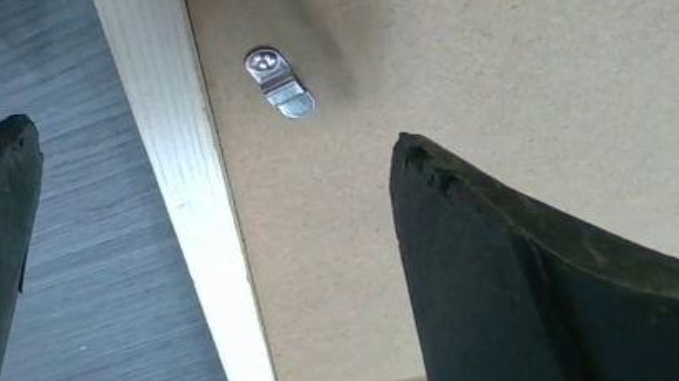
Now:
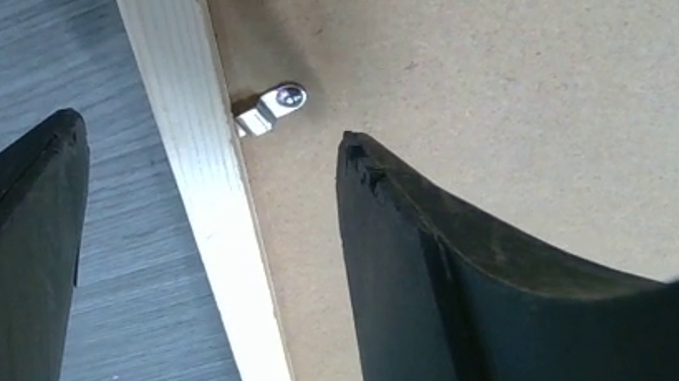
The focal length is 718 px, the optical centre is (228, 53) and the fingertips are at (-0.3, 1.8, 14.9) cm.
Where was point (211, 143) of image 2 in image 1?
[183, 110]
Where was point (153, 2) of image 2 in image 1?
out of view
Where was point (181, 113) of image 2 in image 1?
[151, 81]
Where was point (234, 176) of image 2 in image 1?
[207, 143]
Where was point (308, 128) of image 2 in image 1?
[281, 90]
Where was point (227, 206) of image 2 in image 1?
[201, 173]
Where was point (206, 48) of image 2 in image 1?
[176, 14]
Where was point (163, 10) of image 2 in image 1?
out of view
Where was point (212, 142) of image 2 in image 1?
[184, 109]
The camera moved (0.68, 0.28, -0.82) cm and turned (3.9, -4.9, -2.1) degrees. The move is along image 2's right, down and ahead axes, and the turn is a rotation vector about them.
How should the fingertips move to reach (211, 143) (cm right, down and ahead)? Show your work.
In image 1: (183, 110)
Lens distortion: small
With the camera's turn undone = (183, 110) rotated by (-3.9, 4.9, 2.1) degrees = (241, 159)
Parallax in x = 241 - 211 = 30 px
Pixels from centre = 241 - 228 = 13 px
Depth = (focal length * move right - pixels from centre * move ahead) / parallax = (718 * 0.68 - 13 * (-0.82)) / 30 = (488.24 - (-10.66)) / 30 = 498.9 / 30 = 16.6 cm
Right of the camera = (x - centre x) * depth / focal length = (211 - 228) * 16.6 / 718 = -0.4 cm
Down from the camera = (y - centre y) * depth / focal length = (143 - 53) * 16.6 / 718 = 2.1 cm
Offset = (right, down, depth) - fingertips = (-0.4, 2.1, 16.6) - (-0.3, 1.8, 14.9) = (-0.1, 0.3, 1.7) cm
Is that point where the fingertips would close? maybe
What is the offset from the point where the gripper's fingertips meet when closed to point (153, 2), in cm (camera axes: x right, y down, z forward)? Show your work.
In image 1: out of view, so can't triangulate
Depth by eye ~ 13.4 cm
Right of the camera = (x - centre x) * depth / focal length = (153 - 228) * 13.4 / 718 = -1.4 cm
Down from the camera = (y - centre y) * depth / focal length = (2 - 53) * 13.4 / 718 = -1.0 cm
Offset = (right, down, depth) - fingertips = (-1.4, -1.0, 13.4) - (-0.3, 1.8, 14.9) = (-1.1, -2.8, -1.5) cm
Is that point where the fingertips would close? no
